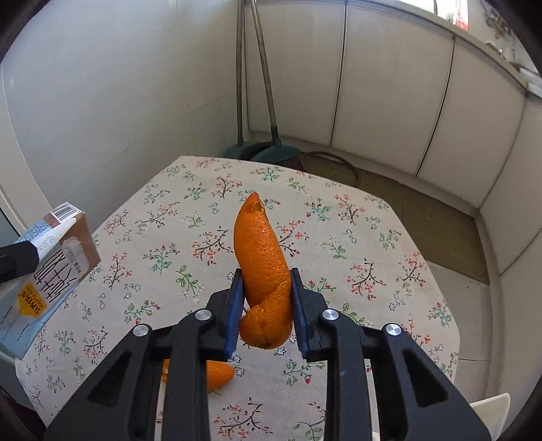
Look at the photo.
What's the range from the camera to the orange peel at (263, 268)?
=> 106 mm
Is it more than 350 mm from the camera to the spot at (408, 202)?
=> yep
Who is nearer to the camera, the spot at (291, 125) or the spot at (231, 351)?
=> the spot at (231, 351)
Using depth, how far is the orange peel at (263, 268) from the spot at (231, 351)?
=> 47 mm
